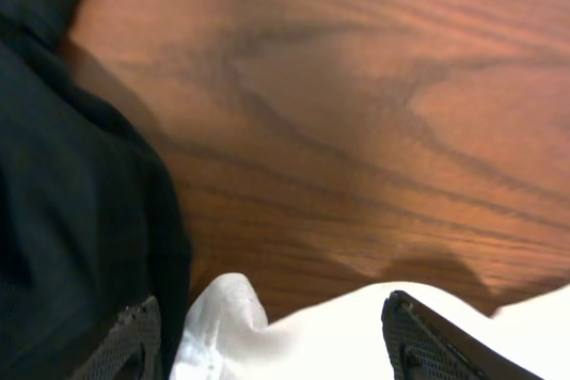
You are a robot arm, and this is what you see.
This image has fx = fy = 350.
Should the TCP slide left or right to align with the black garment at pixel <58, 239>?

left

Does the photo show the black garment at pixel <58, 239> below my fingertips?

no

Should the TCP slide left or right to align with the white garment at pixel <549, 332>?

right

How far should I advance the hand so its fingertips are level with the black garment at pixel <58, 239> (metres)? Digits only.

0.032

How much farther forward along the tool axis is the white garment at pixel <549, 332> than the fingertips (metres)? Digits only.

0.042

